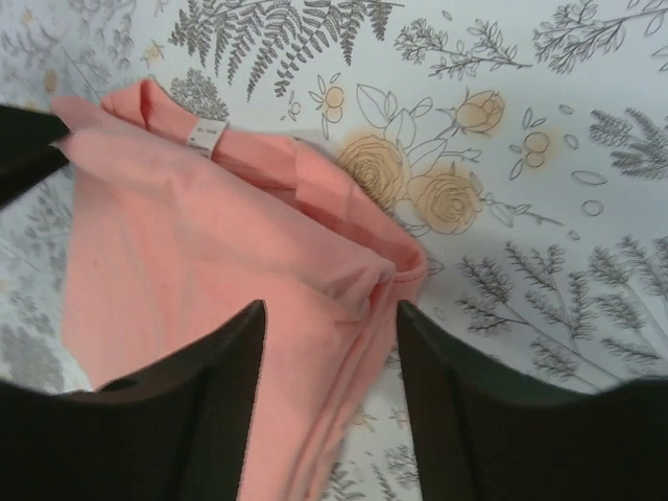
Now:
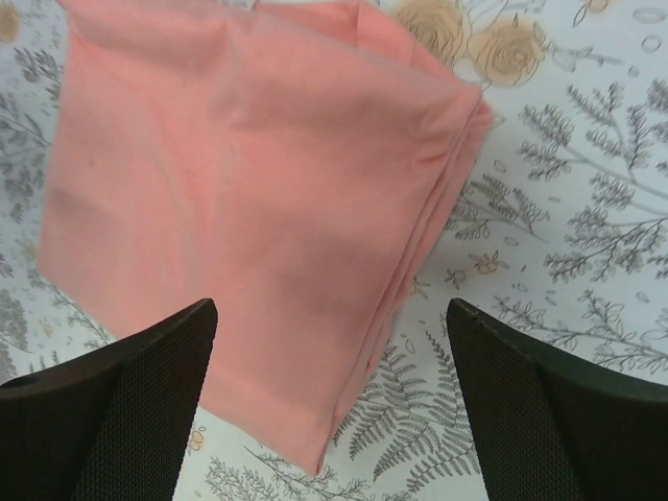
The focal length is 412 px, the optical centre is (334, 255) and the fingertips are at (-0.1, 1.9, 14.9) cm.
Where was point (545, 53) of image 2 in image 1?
[482, 205]
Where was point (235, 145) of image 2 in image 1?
[190, 273]
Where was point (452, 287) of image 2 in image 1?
[396, 426]
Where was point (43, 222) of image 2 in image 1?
[65, 304]
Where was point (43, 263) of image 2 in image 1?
[65, 339]
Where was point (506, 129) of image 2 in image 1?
[446, 277]
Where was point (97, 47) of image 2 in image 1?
[90, 175]
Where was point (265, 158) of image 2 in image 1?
[212, 291]
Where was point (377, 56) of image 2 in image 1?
[296, 219]
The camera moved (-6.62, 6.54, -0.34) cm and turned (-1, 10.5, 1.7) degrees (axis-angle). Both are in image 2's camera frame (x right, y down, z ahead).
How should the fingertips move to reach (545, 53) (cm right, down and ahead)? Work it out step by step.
Match in image 1: (482, 205)
Lens distortion: small
Corrected for the turn = (482, 205) rotated by (1, -10.5, -1.7) degrees = (400, 197)
Shift in x = 400 - 545 = -145 px
Pixels from centre = 400 - 334 = 66 px
Depth = (focal length * move right - pixels from centre * move ahead) / shift = (412 * (-6.62) - 66 * (-0.34)) / (-145) = (-2727.44 - (-22.44)) / (-145) = -2705 / (-145) = 18.7 cm
Right of the camera ~ 9.7 cm
Down from the camera ~ -9.3 cm
Offset = (right, down, depth) - fingertips = (9.7, -9.3, 18.7) - (-0.1, 1.9, 14.9) = (9.8, -11.2, 3.8) cm
Between the fingers? no
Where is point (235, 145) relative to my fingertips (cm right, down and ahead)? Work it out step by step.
Match in image 1: (190, 273)
Lens distortion: small
Corrected for the turn = (190, 273) rotated by (1, -10.5, -1.7) degrees = (99, 273)
Shift in x = 99 - 235 = -136 px
Pixels from centre = 99 - 334 = -235 px
Depth = (focal length * move right - pixels from centre * move ahead) / shift = (412 * (-6.62) - (-235) * (-0.34)) / (-136) = (-2727.44 - 79.9) / (-136) = -2807.34 / (-136) = 20.6 cm
Right of the camera = (x - centre x) * depth / focal length = (235 - 334) * 20.6 / 412 = -5.0 cm
Down from the camera = (y - centre y) * depth / focal length = (145 - 255) * 20.6 / 412 = -5.5 cm
Offset = (right, down, depth) - fingertips = (-5.0, -5.5, 20.6) - (-0.1, 1.9, 14.9) = (-4.9, -7.4, 5.7) cm
Between the fingers? no
